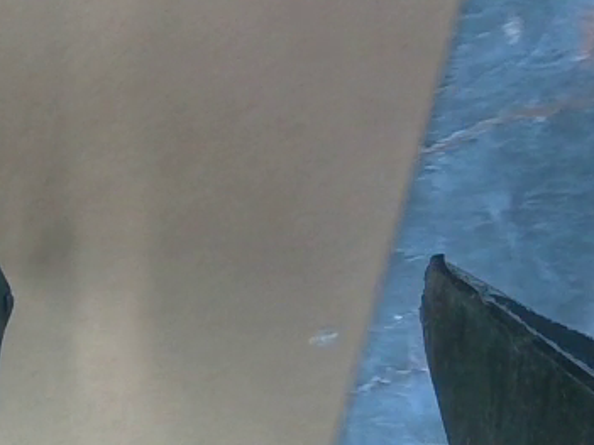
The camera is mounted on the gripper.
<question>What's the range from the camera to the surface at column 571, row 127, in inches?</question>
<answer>Roughly 7 inches.</answer>
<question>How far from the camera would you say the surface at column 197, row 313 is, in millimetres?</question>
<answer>Roughly 200 millimetres.</answer>
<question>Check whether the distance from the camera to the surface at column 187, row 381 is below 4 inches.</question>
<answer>No.</answer>
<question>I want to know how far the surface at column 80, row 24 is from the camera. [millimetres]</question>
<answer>Roughly 182 millimetres.</answer>
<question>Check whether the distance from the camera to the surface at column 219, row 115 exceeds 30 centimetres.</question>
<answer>No.</answer>
